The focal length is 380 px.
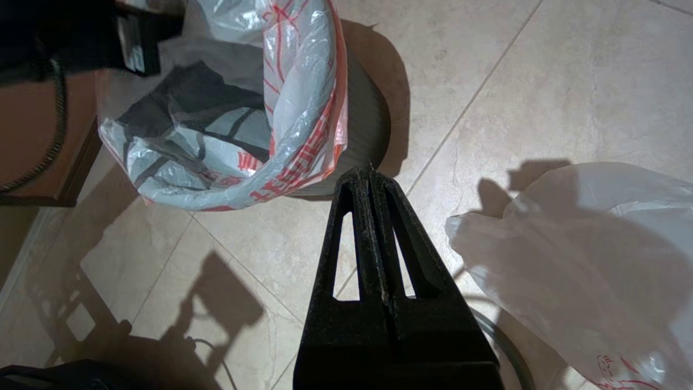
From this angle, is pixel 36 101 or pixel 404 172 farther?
pixel 36 101

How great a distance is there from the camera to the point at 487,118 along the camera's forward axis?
19.78 inches

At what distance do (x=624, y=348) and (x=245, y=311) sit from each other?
0.524 m

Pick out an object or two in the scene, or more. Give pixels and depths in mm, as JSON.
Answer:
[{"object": "small round black plastic bin", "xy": [368, 125], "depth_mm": 492}]

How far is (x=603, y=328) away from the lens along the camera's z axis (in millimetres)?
291

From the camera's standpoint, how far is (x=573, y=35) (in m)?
0.472

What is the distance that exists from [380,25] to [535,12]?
0.211m

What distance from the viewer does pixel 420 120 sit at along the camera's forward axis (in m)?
0.538

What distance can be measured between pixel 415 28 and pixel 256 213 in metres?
0.384

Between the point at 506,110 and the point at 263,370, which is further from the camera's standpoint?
the point at 263,370

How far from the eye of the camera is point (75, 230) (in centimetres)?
82.1

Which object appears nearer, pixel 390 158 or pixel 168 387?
pixel 390 158

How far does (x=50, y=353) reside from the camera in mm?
825

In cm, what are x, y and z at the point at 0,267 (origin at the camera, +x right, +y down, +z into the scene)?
(-80.9, 16.9, 85.7)

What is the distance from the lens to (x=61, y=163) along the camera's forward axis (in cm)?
76.8

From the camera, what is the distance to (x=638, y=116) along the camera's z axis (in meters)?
0.438

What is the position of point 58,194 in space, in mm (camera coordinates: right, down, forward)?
(-618, -2, 790)

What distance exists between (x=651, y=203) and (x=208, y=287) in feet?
2.070
